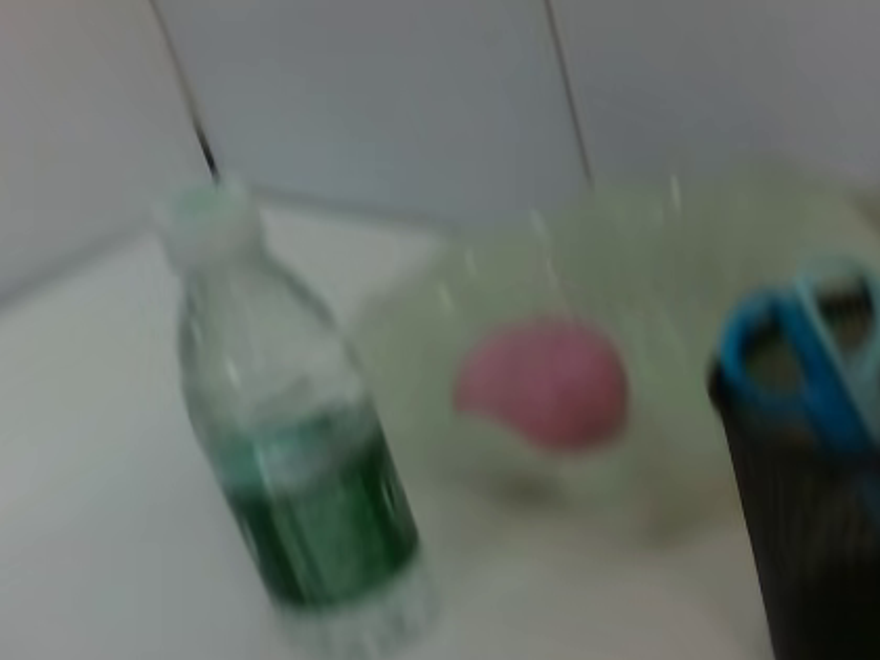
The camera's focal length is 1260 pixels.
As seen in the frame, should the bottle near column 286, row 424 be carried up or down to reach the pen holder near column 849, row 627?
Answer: down
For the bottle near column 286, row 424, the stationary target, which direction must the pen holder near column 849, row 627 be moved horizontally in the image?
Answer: left
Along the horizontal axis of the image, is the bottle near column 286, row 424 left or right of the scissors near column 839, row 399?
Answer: left
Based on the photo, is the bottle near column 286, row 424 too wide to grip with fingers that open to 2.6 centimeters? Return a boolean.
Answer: true
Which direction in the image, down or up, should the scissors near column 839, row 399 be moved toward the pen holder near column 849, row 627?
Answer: down
